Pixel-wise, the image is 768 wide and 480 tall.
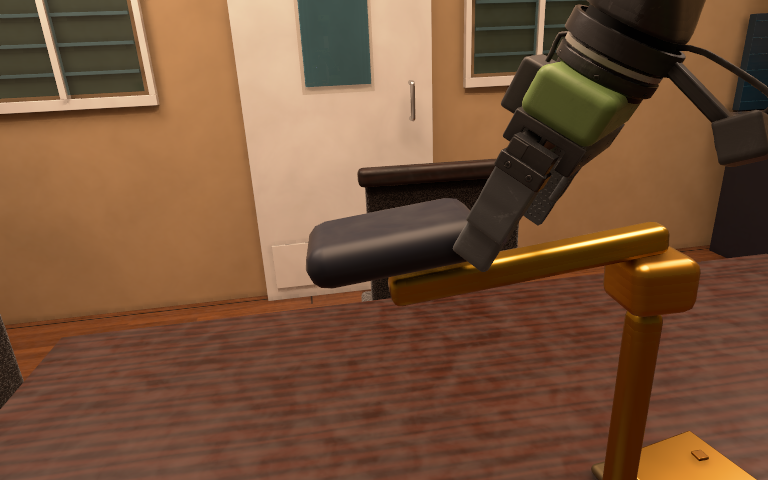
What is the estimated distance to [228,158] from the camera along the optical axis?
265.4cm

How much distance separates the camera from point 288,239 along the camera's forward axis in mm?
2777

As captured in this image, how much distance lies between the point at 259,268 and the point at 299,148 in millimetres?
760

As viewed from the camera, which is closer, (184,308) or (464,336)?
(464,336)

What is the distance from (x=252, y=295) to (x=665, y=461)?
8.363 feet

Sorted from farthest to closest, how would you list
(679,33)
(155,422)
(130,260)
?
(130,260)
(155,422)
(679,33)

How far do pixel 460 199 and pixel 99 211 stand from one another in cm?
214.0

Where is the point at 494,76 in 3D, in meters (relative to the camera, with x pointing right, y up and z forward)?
(0.618, 0.914, 2.755)

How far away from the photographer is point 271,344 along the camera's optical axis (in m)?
1.012

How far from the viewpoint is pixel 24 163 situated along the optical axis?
8.174 ft

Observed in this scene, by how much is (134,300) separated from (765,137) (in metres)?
3.069

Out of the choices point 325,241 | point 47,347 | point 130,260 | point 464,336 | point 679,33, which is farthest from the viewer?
point 130,260

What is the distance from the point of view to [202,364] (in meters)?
0.954

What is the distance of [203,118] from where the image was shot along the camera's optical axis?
2567mm

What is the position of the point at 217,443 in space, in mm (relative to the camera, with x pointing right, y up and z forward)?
(-254, -310, 751)

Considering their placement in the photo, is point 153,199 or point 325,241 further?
point 153,199

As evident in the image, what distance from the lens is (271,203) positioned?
269.4 centimetres

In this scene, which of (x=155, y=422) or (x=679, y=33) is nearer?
(x=679, y=33)

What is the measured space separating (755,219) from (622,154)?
33.48 inches

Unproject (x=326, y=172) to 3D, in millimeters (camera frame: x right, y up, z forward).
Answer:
(-314, 368, 2690)

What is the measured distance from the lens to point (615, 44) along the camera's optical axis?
0.873 ft

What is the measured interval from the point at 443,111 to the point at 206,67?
1.272m

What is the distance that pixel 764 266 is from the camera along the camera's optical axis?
4.136 feet
